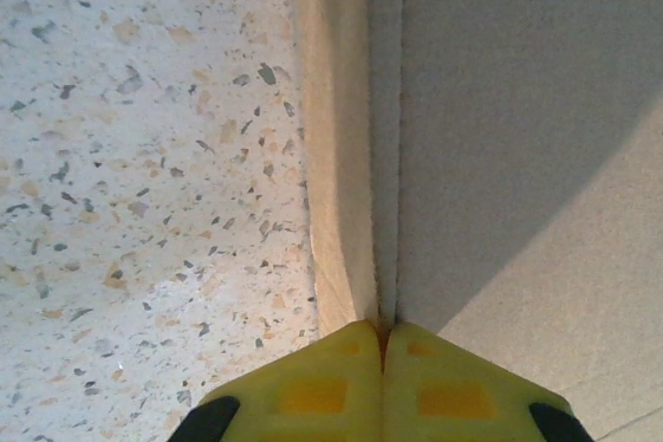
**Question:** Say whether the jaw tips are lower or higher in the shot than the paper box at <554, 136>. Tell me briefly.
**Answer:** The jaw tips are lower in the shot.

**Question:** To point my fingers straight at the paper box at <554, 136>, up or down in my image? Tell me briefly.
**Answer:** Camera frame says up.

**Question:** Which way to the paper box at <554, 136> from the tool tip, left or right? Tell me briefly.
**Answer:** The paper box at <554, 136>? right.

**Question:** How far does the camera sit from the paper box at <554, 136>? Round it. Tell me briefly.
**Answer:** Depth: 9 centimeters.

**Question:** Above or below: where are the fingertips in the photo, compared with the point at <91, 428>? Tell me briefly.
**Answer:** In the photo, the fingertips are above the point at <91, 428>.

